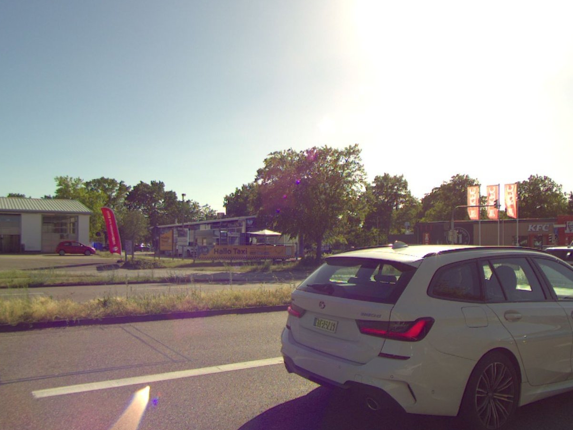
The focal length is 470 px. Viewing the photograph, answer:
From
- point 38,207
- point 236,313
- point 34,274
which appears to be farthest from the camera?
point 38,207

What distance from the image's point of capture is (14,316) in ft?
24.7

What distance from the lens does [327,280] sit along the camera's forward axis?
4.04 meters

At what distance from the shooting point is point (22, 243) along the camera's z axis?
163 ft

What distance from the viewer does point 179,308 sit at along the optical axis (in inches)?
348

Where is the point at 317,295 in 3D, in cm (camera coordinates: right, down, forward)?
(25, 65, 388)

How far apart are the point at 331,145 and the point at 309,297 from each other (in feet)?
102

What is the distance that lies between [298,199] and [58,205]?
33.2m

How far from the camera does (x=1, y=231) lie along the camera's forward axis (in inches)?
1934

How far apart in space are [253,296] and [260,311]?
2.86ft

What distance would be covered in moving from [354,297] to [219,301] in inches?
252

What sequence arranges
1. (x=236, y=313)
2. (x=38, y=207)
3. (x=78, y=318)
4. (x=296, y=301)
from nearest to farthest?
(x=296, y=301) < (x=78, y=318) < (x=236, y=313) < (x=38, y=207)

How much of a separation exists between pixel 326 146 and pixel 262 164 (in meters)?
4.73

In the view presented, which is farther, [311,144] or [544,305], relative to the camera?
[311,144]

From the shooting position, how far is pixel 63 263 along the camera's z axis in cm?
2840

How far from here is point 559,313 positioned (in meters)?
4.29

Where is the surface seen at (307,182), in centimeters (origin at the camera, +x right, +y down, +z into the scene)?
(136, -199, 3094)

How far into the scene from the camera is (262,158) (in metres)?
35.4

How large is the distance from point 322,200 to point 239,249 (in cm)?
789

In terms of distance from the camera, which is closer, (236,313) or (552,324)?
(552,324)

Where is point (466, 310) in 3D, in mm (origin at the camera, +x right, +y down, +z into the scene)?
(1375, 705, 3668)

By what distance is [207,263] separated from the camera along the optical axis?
3199 centimetres

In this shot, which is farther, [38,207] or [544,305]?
[38,207]
